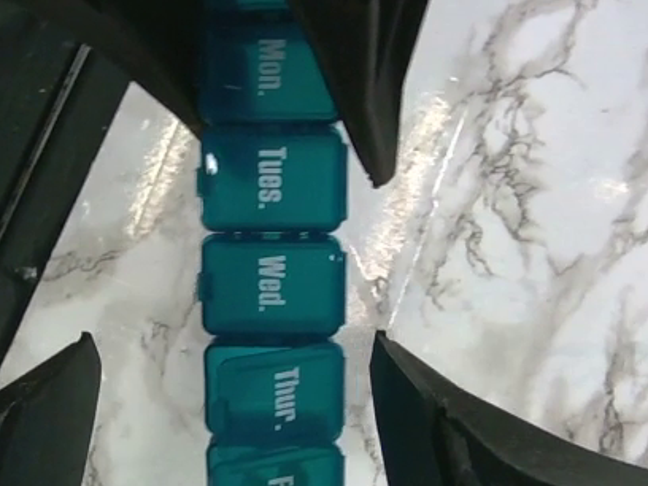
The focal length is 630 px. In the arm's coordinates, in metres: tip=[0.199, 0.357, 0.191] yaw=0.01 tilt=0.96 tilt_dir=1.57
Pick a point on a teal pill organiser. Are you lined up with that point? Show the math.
Teal pill organiser: at (277, 178)
Where the gripper would land if lowered straight down: (234, 356)
Gap right in the image ~ 0.011 m
Gap up in the image ~ 0.047 m
Image right, in the arm's axes = (cos(yaw), sin(yaw)) = (cos(0.01), sin(0.01)) = (1.000, 0.010)
Image up, in the arm's axes = (-sin(yaw), cos(yaw)) = (-0.010, 1.000)
Move = gap right * image right + gap up * image up = 0.011 * (1.000, 0.010) + 0.047 * (-0.010, 1.000) = (0.011, 0.047) m
Goal = tip + move = (0.199, 0.357) + (0.011, 0.047) = (0.210, 0.404) m
Distance to move = sqrt(0.011**2 + 0.047**2) = 0.048 m
Lined up (within 0.02 m)? 0.048 >= 0.02, so no
